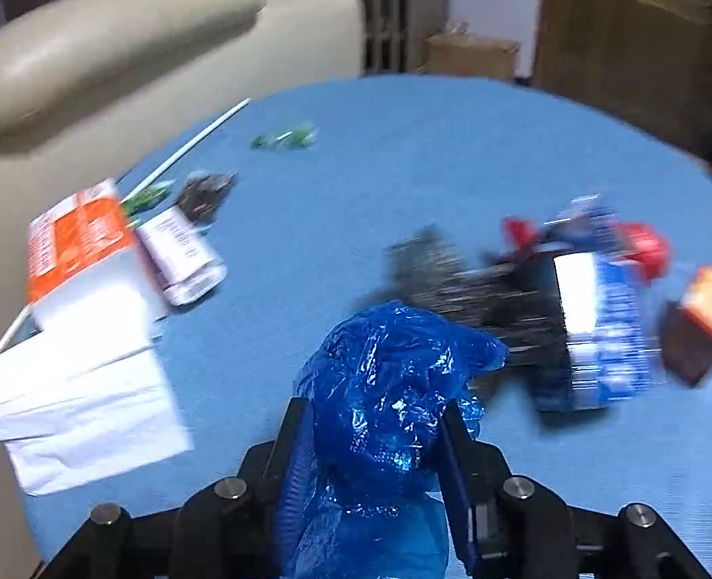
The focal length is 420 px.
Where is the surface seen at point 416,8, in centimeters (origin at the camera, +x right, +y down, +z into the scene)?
(28.0, -136.5, 167.4)

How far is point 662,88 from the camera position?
1754mm

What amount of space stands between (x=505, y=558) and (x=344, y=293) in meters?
0.245

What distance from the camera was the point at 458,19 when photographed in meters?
2.045

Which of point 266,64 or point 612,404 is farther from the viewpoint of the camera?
point 266,64

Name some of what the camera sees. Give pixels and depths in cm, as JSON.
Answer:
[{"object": "crumpled blue plastic bag", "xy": [369, 490], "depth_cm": 10.6}, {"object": "thin white stick", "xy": [185, 149], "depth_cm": 48.2}, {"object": "crumpled black plastic bag", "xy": [437, 279], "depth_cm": 21.9}, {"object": "orange-topped white tissue pack", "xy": [87, 259], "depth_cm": 22.9}]

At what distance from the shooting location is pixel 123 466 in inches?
8.04

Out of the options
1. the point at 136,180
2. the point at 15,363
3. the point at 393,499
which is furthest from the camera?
the point at 136,180

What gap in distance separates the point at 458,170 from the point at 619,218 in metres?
0.177

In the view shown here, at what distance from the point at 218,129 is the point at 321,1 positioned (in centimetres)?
41.7

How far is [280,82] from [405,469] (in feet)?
2.376

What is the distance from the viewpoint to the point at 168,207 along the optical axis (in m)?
0.386

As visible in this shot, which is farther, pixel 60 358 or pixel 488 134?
pixel 488 134

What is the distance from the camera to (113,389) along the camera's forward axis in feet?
0.693

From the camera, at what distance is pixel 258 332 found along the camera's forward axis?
27.6 cm

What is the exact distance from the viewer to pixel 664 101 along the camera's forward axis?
5.911 ft

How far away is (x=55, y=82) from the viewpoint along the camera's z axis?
1.063 ft

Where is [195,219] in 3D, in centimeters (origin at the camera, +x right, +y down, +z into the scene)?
(-14.9, -6.6, 36.2)
